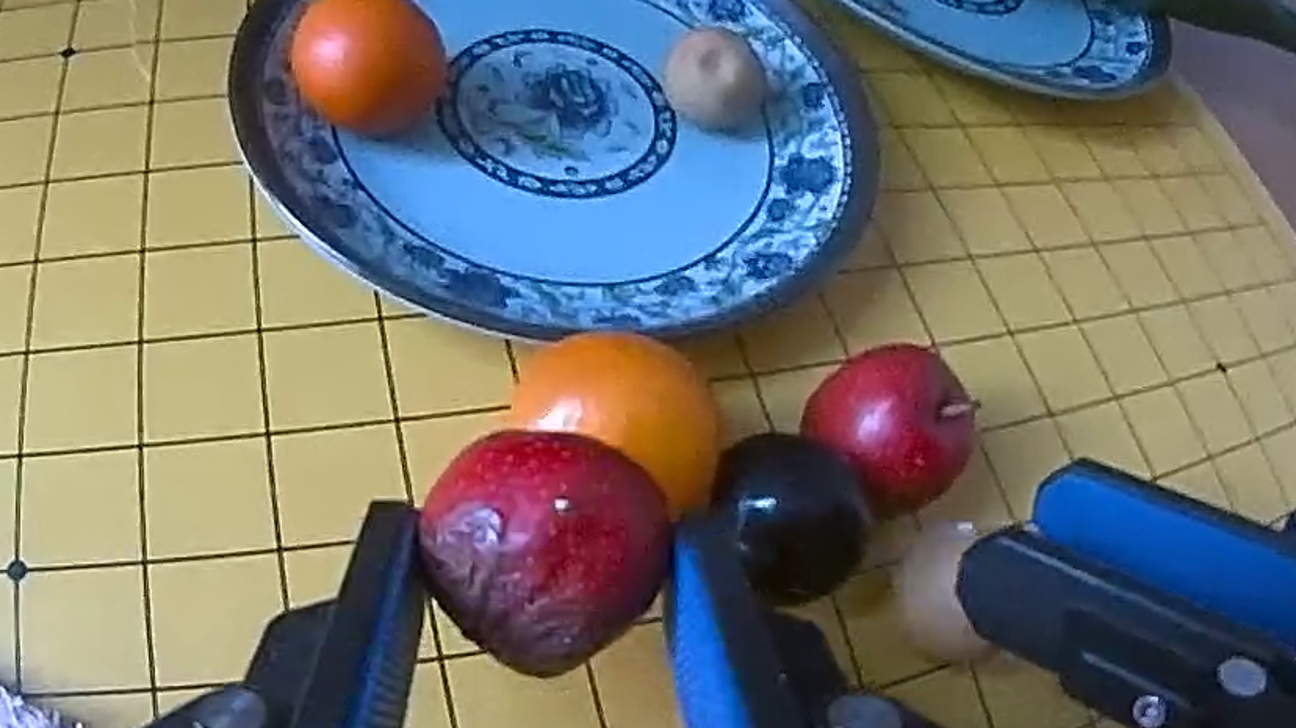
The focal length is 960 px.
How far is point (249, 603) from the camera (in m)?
0.147
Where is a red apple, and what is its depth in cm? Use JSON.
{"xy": [889, 428], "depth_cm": 15.4}
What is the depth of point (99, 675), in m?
0.135
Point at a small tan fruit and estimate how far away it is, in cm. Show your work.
Location: (712, 75)
Edge pixels: (664, 64), (771, 94)
Span in the image = √((771 − 664)² + (94 − 64)²) = 111 px
Real span ≈ 2.6 cm
Distance = focal length × real span ÷ span in the image = 960 × 2.6 ÷ 111 = 22.5 cm
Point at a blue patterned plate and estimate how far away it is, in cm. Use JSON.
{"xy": [780, 237], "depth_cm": 20.2}
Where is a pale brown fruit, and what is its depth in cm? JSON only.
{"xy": [936, 597], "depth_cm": 14.2}
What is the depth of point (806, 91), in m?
0.230
